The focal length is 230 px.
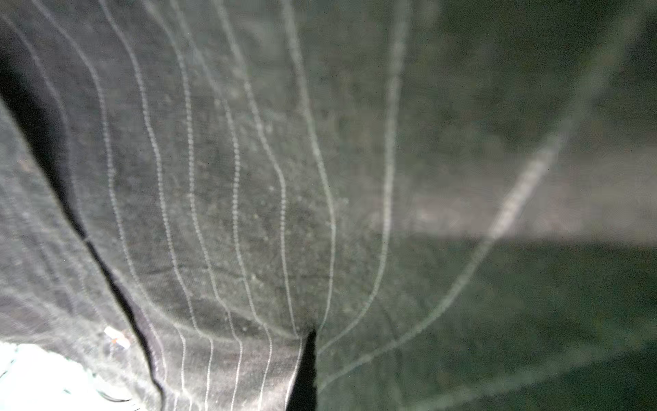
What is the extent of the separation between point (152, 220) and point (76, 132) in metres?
0.034

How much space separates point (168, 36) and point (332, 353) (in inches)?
4.51

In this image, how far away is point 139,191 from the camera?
0.080 meters

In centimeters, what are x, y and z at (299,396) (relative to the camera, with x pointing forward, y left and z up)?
(6.2, 0.7, -4.7)

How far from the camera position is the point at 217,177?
0.224 ft

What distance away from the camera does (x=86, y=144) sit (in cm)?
7.7

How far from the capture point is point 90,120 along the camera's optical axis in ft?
0.236

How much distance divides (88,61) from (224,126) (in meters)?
0.042

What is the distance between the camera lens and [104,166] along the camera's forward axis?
0.078 m

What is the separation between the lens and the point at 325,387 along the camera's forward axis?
0.101m

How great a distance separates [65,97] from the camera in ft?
0.231

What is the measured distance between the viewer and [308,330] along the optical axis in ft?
0.361

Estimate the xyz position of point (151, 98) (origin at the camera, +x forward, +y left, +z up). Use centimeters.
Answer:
(6.2, 4.7, 2.8)

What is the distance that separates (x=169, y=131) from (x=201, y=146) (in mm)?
10
